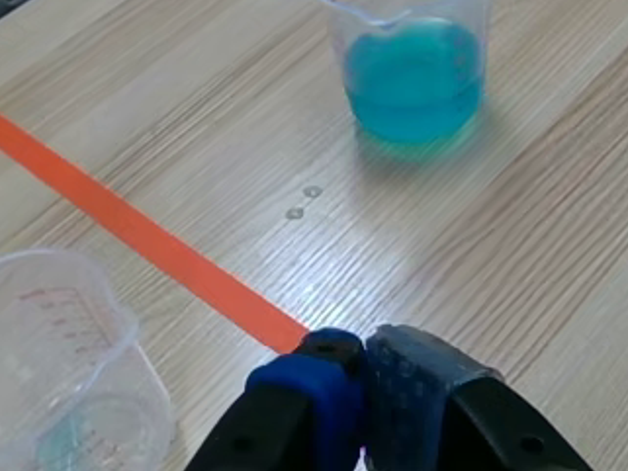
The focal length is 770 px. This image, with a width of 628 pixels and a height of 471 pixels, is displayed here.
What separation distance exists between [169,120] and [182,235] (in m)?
0.099

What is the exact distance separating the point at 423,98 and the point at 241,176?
0.364 ft

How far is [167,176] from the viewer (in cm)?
45.7

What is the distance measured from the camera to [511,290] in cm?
37.1

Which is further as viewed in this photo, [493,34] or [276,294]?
[493,34]

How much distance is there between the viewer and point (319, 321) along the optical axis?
1.227 ft

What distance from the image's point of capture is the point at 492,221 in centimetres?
40.0

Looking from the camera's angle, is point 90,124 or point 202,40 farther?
point 202,40

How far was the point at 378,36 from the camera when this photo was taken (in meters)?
0.387

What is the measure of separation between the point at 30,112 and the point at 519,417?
1.630ft

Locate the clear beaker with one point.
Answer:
(14, 384)

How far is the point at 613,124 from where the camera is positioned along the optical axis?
43.4cm

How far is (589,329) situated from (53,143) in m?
0.339

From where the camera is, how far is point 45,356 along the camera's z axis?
0.343m

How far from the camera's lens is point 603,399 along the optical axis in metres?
0.327

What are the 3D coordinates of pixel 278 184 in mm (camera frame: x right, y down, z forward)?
(-20, -28, 440)

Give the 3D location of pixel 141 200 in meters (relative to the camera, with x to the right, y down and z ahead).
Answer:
(-0.099, -0.020, 0.448)

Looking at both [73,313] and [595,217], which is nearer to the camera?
[73,313]
